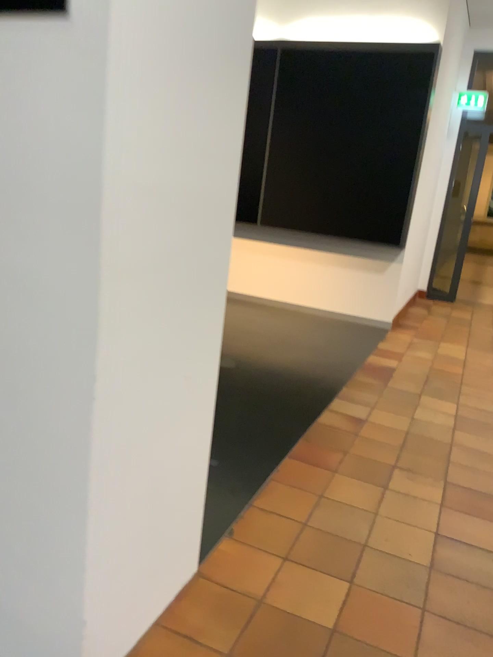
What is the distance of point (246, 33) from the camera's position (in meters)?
1.41

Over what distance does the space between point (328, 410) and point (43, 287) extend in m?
2.47

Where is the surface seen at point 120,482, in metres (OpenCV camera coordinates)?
(-0.31, 0.39, 1.34)

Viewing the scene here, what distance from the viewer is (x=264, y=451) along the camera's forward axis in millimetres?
2771

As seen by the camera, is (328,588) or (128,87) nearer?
(128,87)

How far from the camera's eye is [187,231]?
4.59 feet

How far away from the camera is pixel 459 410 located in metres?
3.57

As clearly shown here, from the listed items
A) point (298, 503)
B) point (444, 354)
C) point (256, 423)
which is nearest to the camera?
point (298, 503)

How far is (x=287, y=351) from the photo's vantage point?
433 centimetres

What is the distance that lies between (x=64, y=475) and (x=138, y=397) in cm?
24

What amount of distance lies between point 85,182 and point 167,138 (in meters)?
0.26

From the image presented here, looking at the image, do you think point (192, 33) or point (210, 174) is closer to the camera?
point (192, 33)

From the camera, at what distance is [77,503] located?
122 centimetres

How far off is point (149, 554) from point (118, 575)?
0.13 m

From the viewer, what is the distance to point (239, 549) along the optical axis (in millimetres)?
2008

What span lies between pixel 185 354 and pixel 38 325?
0.47 m

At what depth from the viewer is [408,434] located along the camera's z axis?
314 centimetres

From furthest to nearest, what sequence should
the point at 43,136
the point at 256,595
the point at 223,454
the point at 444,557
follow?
the point at 223,454, the point at 444,557, the point at 256,595, the point at 43,136

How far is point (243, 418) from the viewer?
312 centimetres

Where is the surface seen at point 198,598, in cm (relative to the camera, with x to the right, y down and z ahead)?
(-15, 89, 175)

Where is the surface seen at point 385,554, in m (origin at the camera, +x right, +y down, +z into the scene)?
(0.53, 0.88, 2.07)

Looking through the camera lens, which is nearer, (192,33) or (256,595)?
(192,33)

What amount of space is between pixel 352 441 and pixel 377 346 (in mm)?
1891
